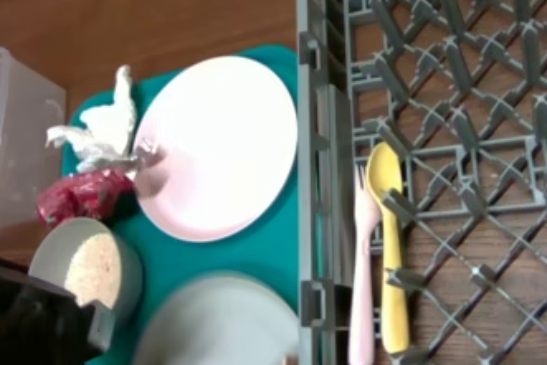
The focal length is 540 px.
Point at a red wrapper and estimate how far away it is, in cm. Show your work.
Position in the image: (83, 195)
Opposite edges: (80, 173), (90, 217)
Apparent size = √((90 - 80)² + (217 - 173)²) = 45 px
Actual size ≈ 4.4 cm
Distance = focal length · actual size / apparent size = 540 · 4.4 / 45 = 52.8 cm
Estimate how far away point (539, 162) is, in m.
0.41
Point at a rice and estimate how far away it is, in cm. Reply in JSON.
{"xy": [95, 273], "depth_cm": 53.7}
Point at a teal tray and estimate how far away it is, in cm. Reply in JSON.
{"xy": [255, 253], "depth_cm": 48.6}
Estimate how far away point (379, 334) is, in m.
0.40
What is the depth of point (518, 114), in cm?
41.9
